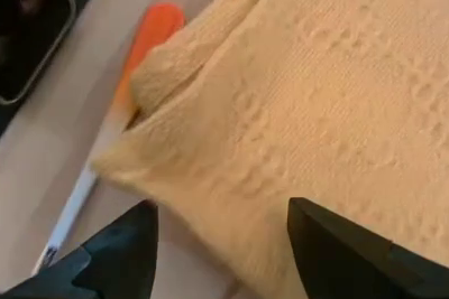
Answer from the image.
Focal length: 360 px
the towel at (345, 93) fingertip range:
0.065 m
